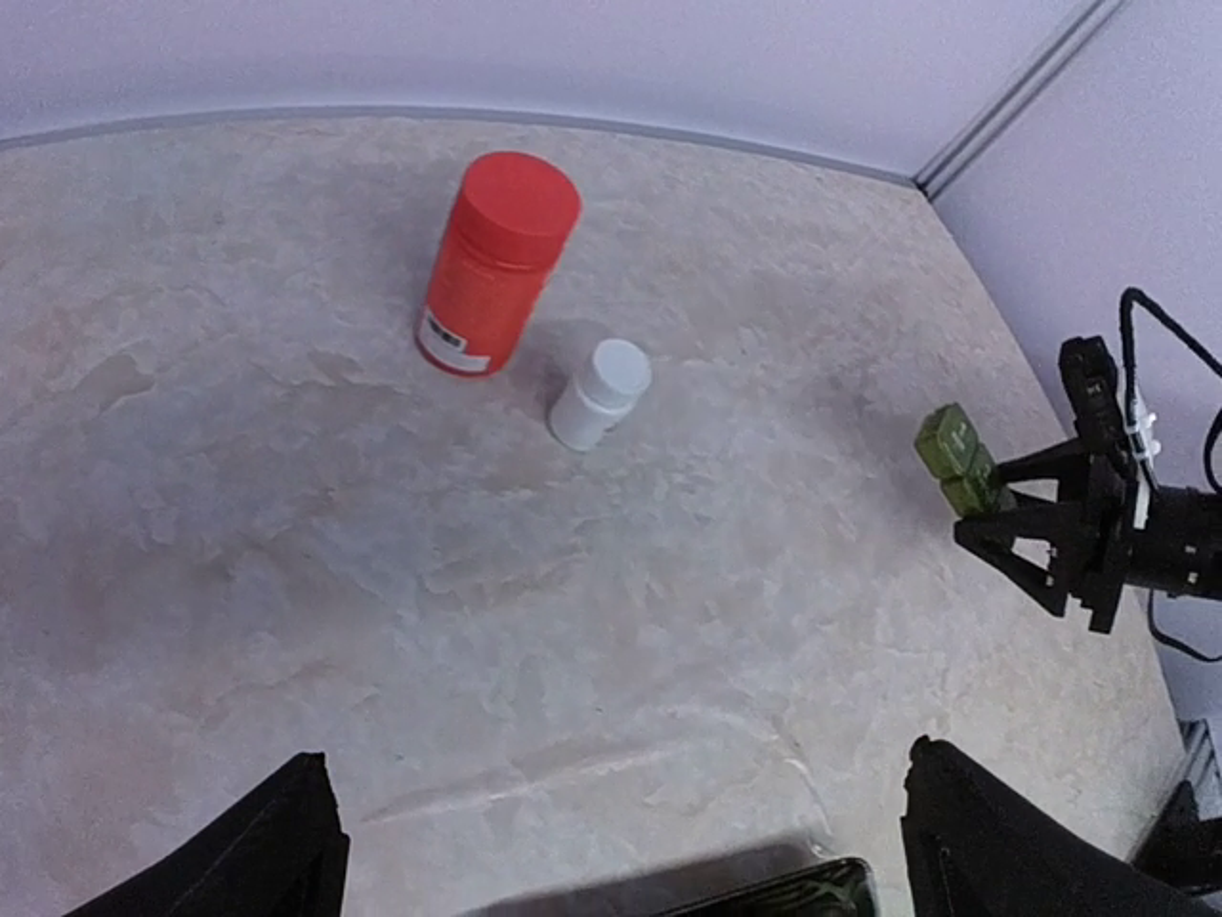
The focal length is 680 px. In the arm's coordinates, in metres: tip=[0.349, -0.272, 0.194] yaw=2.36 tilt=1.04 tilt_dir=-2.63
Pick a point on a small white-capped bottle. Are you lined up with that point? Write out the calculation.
Small white-capped bottle: at (604, 390)
Going straight down, the gripper lands at: (425, 798)
Gap right in the picture ~ 0.055 m
Gap up in the picture ~ 0.174 m
Picture right, in the arm's axes = (cos(yaw), sin(yaw)) = (cos(2.36), sin(2.36)) = (-0.710, 0.704)
Picture up, in the arm's axes = (-sin(yaw), cos(yaw)) = (-0.704, -0.710)
Move = gap right * picture right + gap up * picture up = 0.055 * (-0.710, 0.704) + 0.174 * (-0.704, -0.710) = (-0.162, -0.085) m
Goal = tip + move = (0.349, -0.272) + (-0.162, -0.085) = (0.187, -0.357) m
Length of the move = sqrt((-0.162)**2 + (-0.085)**2) = 0.183 m
Lined up (within 0.02 m)? 0.183 >= 0.02, so no
